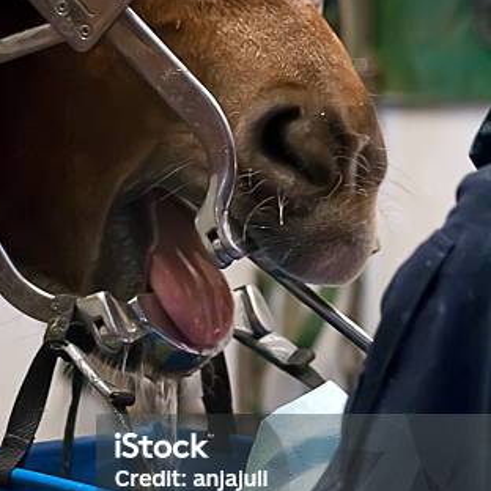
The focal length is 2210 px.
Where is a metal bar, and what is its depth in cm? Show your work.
Position in the image: (194, 118)
Endpoints: (131, 8), (241, 257)
Span in pixels = √((241 - 131)² + (257 - 8)²) = 272 px
Real span ≈ 20.1 cm
Distance = focal length · real span / span in pixels = 2210 · 20.1 / 272 = 163.3 cm
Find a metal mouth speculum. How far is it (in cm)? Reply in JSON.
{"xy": [82, 21], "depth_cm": 165.9}
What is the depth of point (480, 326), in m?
1.30
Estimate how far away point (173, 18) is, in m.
1.68
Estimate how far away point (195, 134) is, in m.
1.64
